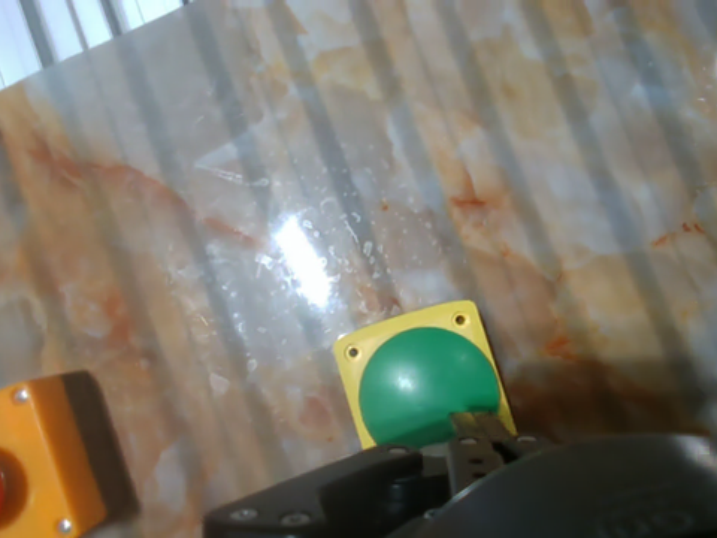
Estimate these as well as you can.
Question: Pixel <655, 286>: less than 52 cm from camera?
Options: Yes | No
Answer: Yes

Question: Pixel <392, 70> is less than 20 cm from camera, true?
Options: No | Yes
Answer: No

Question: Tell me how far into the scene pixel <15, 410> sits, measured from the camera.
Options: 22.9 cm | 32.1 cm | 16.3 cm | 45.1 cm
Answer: 32.1 cm

